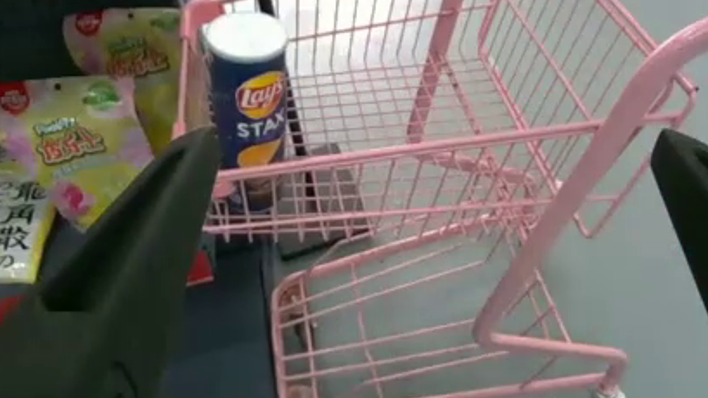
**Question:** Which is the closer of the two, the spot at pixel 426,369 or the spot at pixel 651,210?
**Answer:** the spot at pixel 426,369

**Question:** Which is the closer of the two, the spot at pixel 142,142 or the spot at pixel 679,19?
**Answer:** the spot at pixel 142,142

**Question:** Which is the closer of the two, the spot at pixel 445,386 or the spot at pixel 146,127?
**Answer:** the spot at pixel 146,127

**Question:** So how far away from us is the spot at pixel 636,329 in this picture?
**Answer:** It's about 47.4 inches away.

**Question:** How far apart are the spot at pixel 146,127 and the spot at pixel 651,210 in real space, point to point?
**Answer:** Just about 46.6 inches.

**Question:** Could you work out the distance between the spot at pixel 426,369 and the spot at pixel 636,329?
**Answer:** About 18.4 inches apart.

